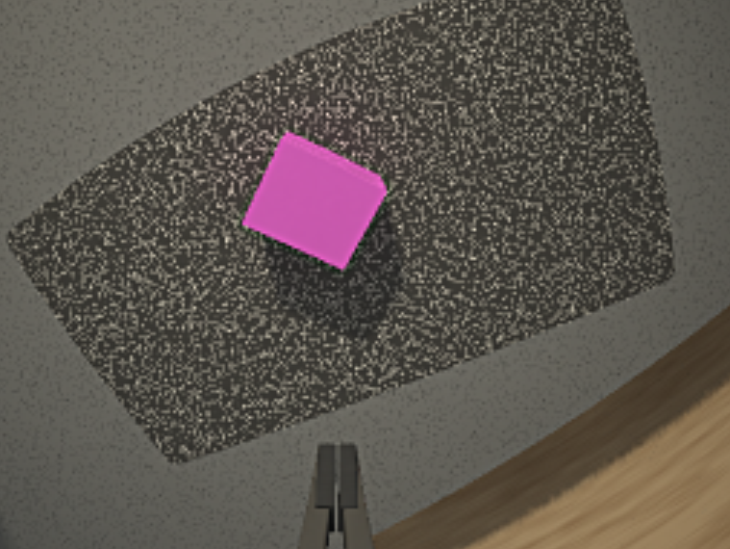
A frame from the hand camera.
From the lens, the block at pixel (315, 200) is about 22.6 centimetres away.
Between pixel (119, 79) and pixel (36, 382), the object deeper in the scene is pixel (36, 382).
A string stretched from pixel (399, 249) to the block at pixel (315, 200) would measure 7.0 centimetres.
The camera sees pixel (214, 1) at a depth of 21.9 centimetres.
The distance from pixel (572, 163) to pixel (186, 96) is 21.1 centimetres.
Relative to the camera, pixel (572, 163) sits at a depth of 26.3 centimetres.
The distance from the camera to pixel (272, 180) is 22.1 centimetres.
